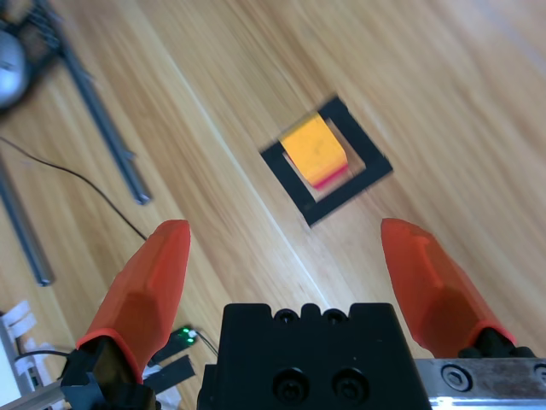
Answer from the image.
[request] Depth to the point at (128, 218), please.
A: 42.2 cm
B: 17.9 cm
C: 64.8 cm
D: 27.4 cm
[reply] A
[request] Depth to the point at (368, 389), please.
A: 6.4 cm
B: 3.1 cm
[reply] A
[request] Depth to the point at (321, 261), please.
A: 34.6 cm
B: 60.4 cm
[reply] A
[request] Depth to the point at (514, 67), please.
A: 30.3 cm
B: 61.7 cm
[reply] A
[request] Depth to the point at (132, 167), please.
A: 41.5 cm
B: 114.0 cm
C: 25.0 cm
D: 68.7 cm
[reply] A
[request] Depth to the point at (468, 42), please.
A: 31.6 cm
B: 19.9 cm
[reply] A
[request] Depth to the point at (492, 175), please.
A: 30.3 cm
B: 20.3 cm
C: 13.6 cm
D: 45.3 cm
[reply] A
